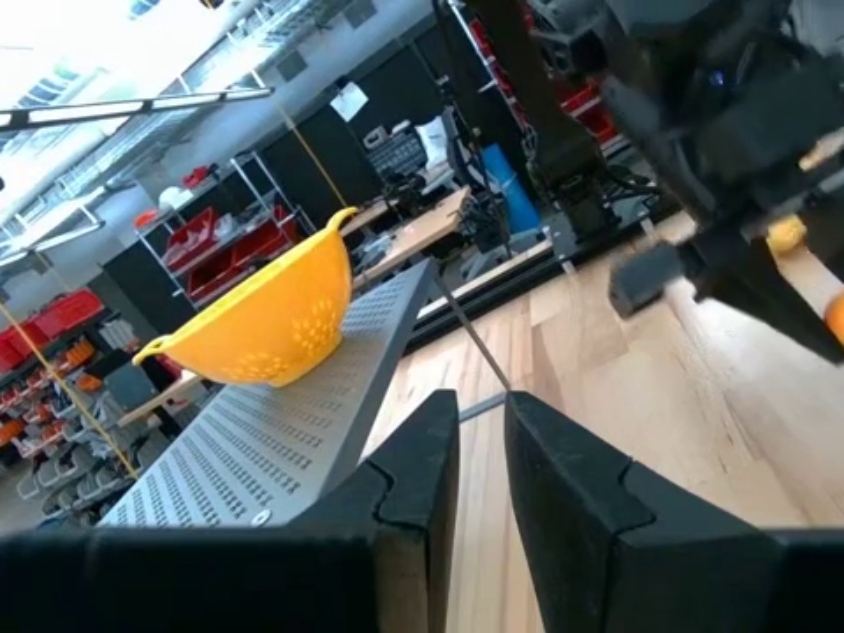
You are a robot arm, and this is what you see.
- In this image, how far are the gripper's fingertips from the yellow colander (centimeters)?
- 27.6 centimetres.
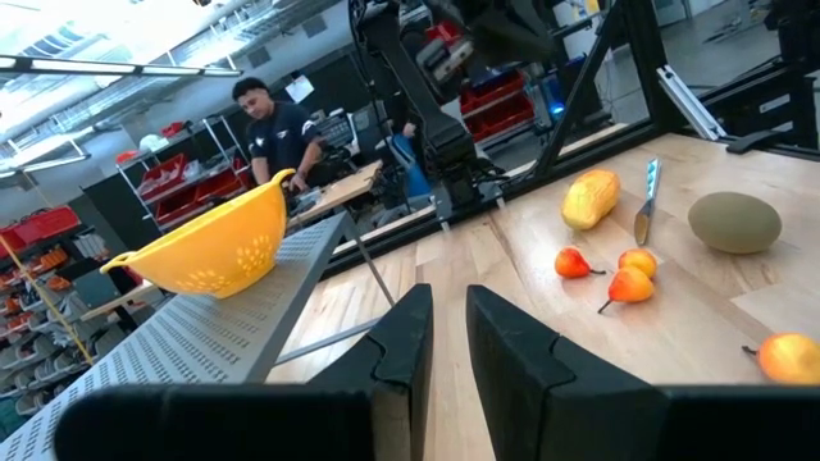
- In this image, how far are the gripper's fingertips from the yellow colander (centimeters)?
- 29.1 centimetres.
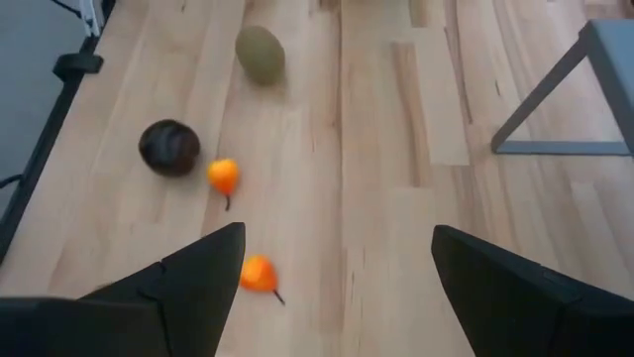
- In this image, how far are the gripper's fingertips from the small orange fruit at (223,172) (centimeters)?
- 23.0 centimetres.
